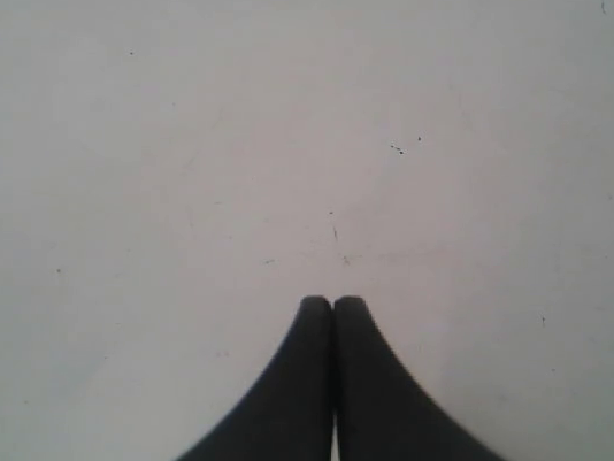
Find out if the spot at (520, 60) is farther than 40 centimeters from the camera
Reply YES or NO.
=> NO
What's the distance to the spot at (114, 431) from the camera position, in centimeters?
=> 19.8 centimeters
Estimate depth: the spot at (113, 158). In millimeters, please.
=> 264 millimeters
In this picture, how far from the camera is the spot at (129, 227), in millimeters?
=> 242 millimeters
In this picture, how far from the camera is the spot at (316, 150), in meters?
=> 0.266 meters
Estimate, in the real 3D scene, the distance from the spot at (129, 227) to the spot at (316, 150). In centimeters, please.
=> 9.1 centimeters
